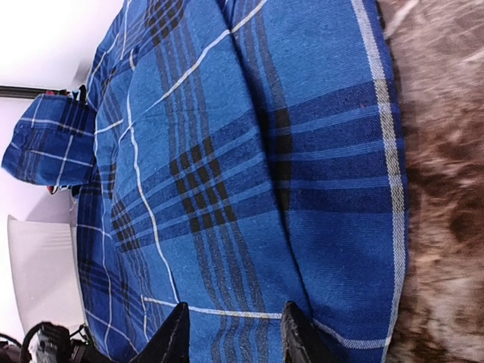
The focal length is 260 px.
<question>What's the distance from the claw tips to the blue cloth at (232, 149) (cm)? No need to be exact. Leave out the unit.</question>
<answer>7</answer>
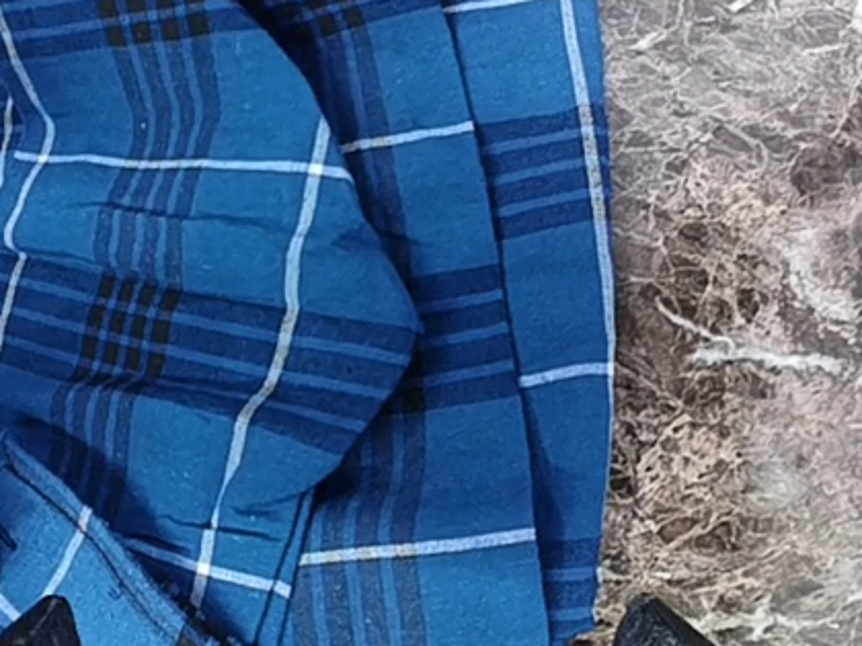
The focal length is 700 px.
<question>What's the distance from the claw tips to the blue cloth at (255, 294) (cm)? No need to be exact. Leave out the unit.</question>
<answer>12</answer>
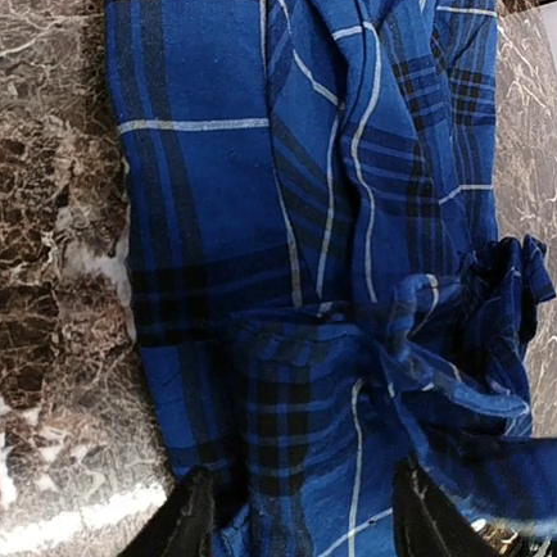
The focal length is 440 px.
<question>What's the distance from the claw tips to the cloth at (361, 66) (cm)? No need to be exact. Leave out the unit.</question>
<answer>15</answer>
